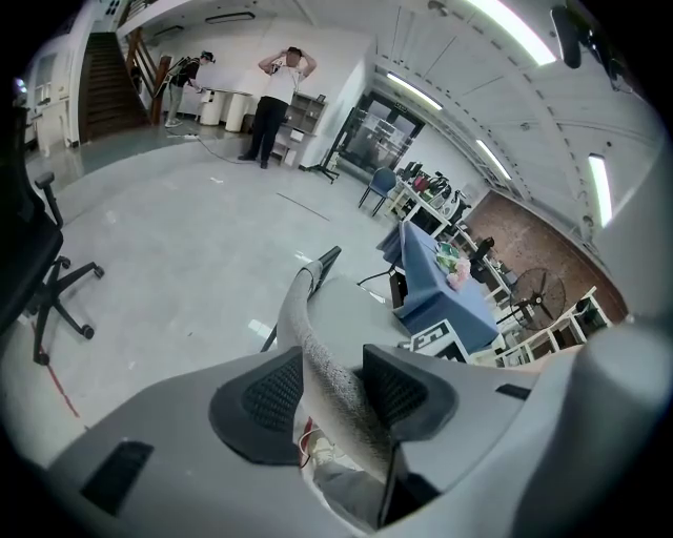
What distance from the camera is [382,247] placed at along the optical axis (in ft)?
3.753

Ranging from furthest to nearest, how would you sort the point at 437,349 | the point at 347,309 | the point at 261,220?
the point at 261,220 > the point at 347,309 > the point at 437,349

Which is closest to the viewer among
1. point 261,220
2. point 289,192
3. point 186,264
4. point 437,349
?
point 437,349

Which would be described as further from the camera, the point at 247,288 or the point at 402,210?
the point at 402,210

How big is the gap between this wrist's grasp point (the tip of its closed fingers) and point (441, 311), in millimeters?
571

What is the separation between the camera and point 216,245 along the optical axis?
93.9 centimetres

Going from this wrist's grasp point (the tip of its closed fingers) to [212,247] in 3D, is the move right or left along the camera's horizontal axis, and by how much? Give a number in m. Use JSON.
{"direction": "left", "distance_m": 0.818}

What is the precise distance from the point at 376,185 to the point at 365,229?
3.409ft

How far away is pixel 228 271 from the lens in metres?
0.874

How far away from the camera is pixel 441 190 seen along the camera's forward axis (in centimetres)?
169.2

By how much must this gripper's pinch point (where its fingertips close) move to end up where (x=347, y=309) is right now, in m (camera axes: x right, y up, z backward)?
(0.044, -0.086, -0.428)

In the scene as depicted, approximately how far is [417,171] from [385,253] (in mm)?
2802

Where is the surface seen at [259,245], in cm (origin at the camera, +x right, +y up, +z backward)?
(-55.3, 18.2, -112.2)

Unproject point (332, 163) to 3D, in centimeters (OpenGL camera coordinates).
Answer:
(0.4, 246.7, -326.7)

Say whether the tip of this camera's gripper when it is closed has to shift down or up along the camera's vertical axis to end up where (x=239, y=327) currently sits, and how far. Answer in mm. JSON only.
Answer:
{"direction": "down", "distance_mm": 244}

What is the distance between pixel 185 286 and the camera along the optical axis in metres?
0.685

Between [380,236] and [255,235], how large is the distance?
1.695 metres

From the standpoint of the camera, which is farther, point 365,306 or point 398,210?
point 398,210

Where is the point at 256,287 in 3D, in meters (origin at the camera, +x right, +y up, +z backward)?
(-0.464, -0.109, -0.901)

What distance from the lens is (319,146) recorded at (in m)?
2.609

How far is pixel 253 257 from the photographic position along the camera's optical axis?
1.028 meters

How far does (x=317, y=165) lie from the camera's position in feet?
10.223

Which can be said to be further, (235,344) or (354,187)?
(354,187)

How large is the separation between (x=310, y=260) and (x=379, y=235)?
4.422 ft

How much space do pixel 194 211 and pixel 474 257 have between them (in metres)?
4.246

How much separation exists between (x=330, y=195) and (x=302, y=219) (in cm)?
106.4

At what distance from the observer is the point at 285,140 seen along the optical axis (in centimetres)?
226.6
